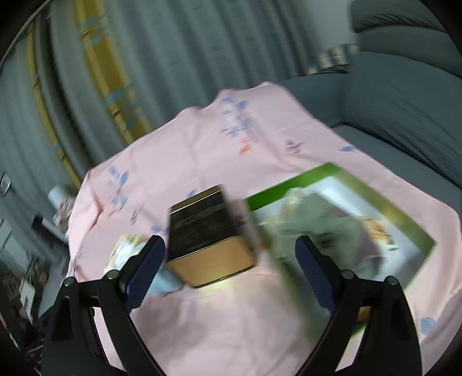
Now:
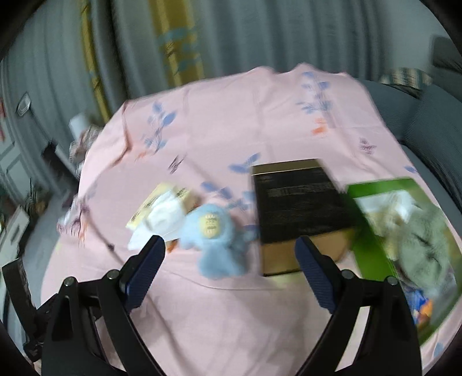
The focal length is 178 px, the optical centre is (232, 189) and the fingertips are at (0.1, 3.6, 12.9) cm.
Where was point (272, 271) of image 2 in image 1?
[196, 283]
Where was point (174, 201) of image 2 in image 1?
[129, 246]
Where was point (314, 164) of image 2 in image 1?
[215, 190]
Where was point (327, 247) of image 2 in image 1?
[215, 258]
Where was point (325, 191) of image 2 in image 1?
[214, 213]
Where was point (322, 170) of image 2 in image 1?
[219, 194]
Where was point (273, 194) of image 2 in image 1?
[177, 226]
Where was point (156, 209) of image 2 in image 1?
[119, 255]
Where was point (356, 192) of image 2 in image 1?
[263, 201]
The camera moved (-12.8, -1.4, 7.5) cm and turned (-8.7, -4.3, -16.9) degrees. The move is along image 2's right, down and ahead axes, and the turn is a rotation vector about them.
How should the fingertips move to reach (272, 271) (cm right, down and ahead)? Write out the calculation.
Match in image 1: (196, 283)
Lens distortion: too large to triangulate
Depth ≈ 21.3 cm
Right of the camera ≈ 5.3 cm
Down from the camera ≈ 10.7 cm
From the fingertips = (right, down, depth) - fingertips = (5.3, 10.7, 21.3) - (0.1, 3.6, 12.9) = (5.2, 7.1, 8.4) cm
Between the fingers? no
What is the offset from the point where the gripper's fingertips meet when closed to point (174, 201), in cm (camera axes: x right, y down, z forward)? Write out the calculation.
Match in image 1: (129, 246)
Lens distortion: too large to triangulate
Depth ≈ 29.7 cm
Right of the camera ≈ -10.0 cm
Down from the camera ≈ 2.0 cm
From the fingertips = (right, down, depth) - fingertips = (-10.0, 2.0, 29.7) - (0.1, 3.6, 12.9) = (-10.1, -1.6, 16.8) cm
Between the fingers? no
